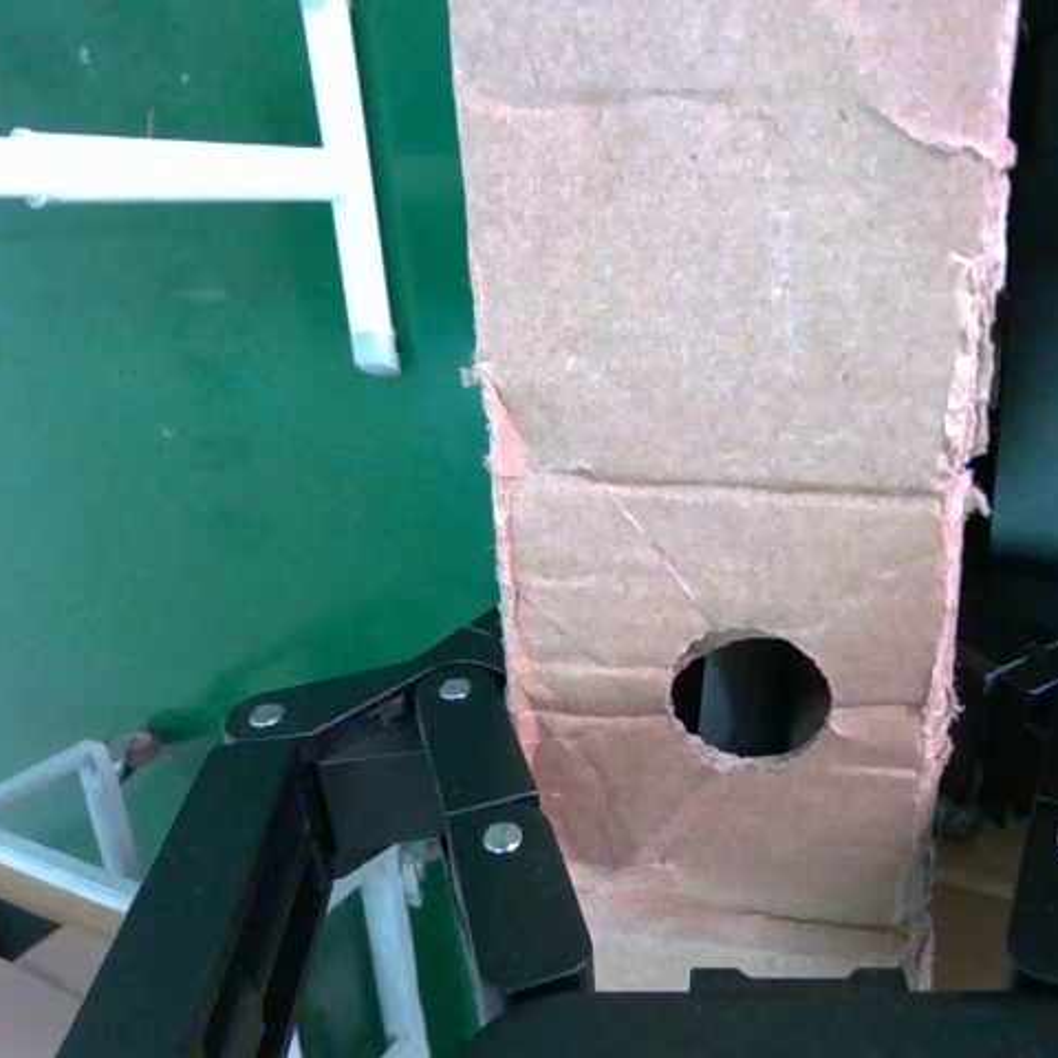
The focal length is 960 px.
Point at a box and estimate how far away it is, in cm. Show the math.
Pixel: (724, 331)
Endpoints: (492, 494), (966, 494)
Size in pixels = 966 - 492 = 474 px
Actual size ≈ 5.4 cm
Distance from the camera = focal length * actual size / size in pixels = 960 * 5.4 / 474 = 10.9 cm
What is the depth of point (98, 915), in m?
1.29
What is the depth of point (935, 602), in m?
0.11
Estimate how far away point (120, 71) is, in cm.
130.4
